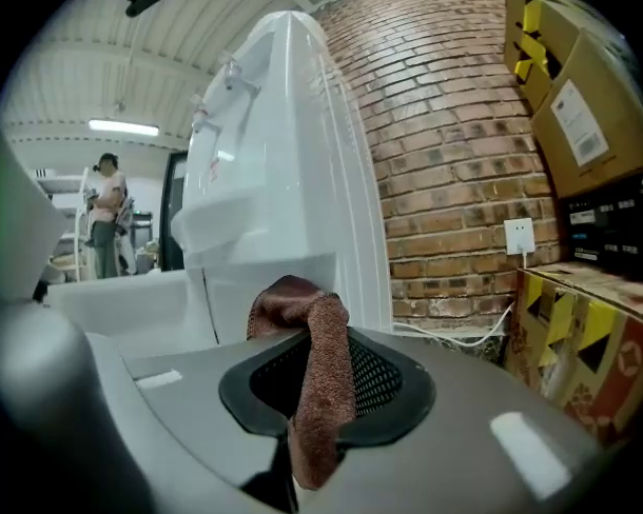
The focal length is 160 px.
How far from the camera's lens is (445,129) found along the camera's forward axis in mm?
295

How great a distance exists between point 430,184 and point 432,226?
11.7 cm

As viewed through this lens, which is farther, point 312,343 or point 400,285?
point 400,285

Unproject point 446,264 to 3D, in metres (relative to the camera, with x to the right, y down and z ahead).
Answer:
(0.331, 0.024, 0.354)

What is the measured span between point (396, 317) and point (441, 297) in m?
0.14

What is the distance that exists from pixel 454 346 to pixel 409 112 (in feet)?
2.34

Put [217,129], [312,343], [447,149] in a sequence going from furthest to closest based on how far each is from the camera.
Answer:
1. [447,149]
2. [217,129]
3. [312,343]

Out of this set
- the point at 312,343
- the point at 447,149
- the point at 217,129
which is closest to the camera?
the point at 312,343

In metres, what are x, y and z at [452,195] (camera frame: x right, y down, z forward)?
(0.343, -0.159, 0.323)

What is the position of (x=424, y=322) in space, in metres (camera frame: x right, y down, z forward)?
(0.299, 0.198, 0.399)

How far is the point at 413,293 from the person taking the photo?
0.41 metres

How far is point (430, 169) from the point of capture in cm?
34.5

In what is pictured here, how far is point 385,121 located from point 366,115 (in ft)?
0.26

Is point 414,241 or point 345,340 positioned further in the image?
point 414,241

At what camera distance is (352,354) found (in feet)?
0.29

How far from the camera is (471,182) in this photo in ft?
0.94

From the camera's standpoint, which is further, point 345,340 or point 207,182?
point 207,182

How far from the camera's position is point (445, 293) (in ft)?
1.19

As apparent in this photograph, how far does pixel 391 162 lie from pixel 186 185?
524 millimetres

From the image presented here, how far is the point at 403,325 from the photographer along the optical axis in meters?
0.43

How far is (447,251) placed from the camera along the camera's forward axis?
0.35 meters

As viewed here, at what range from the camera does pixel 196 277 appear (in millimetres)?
253

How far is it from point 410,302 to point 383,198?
322 mm
